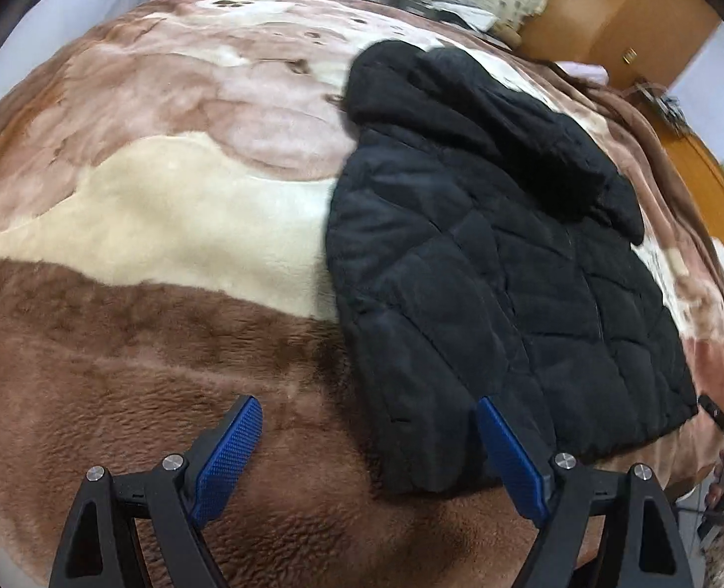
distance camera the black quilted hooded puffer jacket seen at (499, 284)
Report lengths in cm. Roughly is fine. 21 centimeters
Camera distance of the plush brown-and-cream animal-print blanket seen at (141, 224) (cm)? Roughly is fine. 18 centimeters
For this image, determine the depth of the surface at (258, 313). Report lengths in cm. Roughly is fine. 18 centimeters
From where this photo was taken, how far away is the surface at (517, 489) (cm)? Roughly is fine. 7 centimeters
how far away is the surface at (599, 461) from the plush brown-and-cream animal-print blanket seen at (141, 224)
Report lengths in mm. 418 millimeters
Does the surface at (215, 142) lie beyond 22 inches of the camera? No
